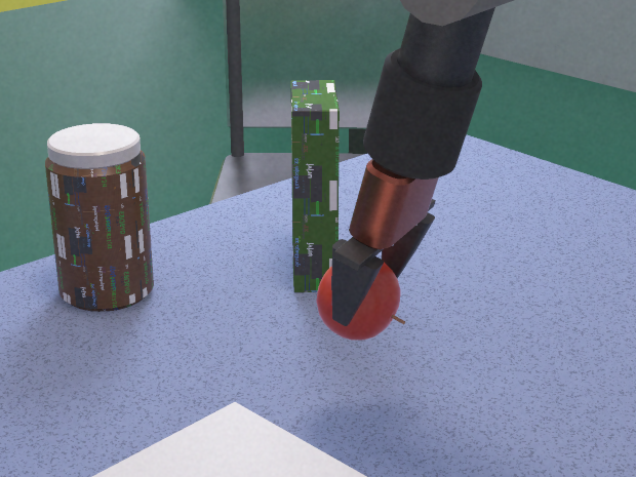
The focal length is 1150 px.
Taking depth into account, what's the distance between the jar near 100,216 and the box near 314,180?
Approx. 192 mm.
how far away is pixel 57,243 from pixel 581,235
Approx. 531 mm.
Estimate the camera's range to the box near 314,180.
Approx. 1025 mm.
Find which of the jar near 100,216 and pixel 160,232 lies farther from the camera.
Pixel 160,232.
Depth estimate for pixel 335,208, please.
Approx. 1038 mm.
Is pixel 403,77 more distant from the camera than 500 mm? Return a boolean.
True
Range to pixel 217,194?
Approx. 2241 mm.
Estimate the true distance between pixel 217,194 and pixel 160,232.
Approx. 1047 mm.
